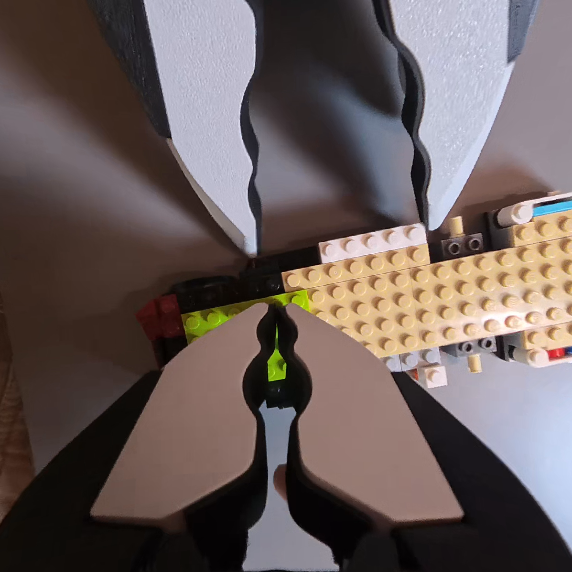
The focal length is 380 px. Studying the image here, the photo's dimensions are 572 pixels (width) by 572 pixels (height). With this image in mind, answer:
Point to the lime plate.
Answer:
(210, 318)

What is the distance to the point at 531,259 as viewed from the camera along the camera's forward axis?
150mm

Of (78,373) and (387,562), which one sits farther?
(78,373)

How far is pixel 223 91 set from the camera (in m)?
0.113

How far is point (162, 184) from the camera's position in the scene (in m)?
0.168

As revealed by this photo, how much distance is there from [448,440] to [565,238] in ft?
0.384

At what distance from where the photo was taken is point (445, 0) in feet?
0.333

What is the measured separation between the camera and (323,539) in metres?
0.069

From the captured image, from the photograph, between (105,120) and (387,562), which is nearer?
(387,562)

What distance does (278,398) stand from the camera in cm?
15.3

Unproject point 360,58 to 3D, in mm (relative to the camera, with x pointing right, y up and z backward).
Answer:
(30, 89, -170)

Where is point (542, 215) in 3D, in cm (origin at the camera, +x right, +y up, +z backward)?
(9.6, 2.5, -15.2)

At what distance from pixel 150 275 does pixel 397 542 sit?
0.468 feet

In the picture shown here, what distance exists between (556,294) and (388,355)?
67 millimetres

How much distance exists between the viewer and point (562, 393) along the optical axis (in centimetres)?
17.2

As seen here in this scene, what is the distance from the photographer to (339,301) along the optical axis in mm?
151

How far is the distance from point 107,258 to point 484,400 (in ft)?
0.587
